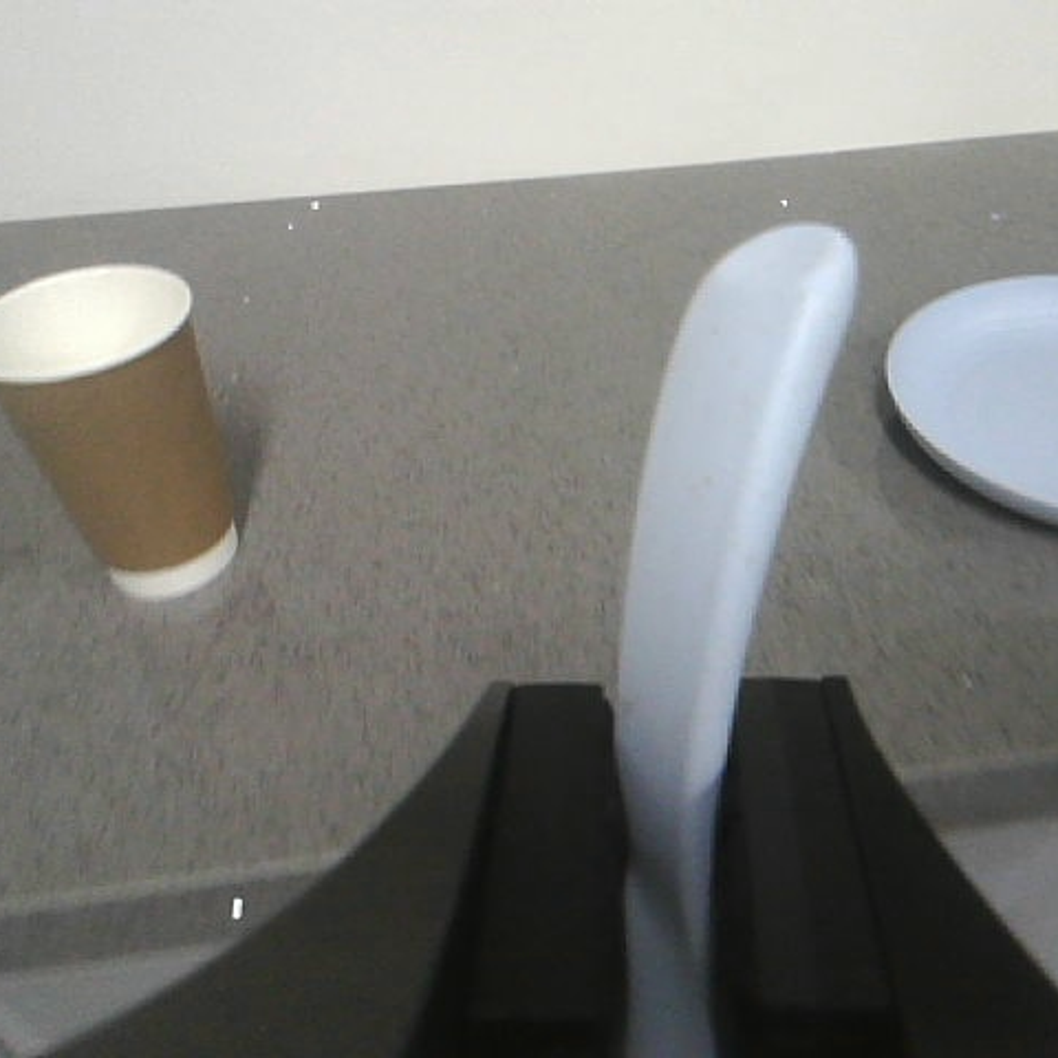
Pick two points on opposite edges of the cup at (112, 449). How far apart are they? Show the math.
Real size ≈ 15.0 cm
Edges: (74, 269), (145, 599)
Size in pixels = √((145 − 74)² + (599 − 269)²) = 338 px
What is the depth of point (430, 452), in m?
0.59
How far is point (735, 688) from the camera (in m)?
0.10
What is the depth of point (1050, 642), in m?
0.48
